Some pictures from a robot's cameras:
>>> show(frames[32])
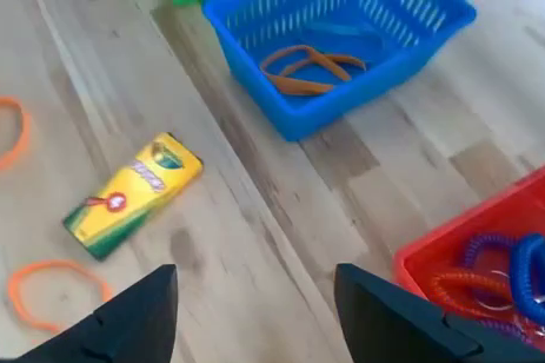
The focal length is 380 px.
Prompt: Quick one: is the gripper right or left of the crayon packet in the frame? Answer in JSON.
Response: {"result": "right"}

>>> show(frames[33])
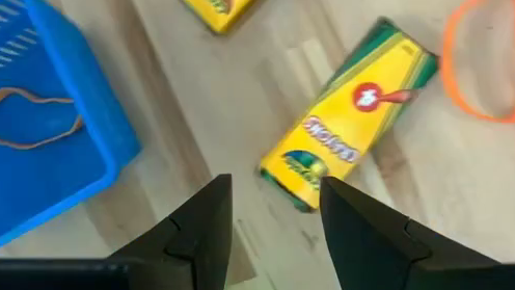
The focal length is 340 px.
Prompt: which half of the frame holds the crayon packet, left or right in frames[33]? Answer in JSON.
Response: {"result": "right"}

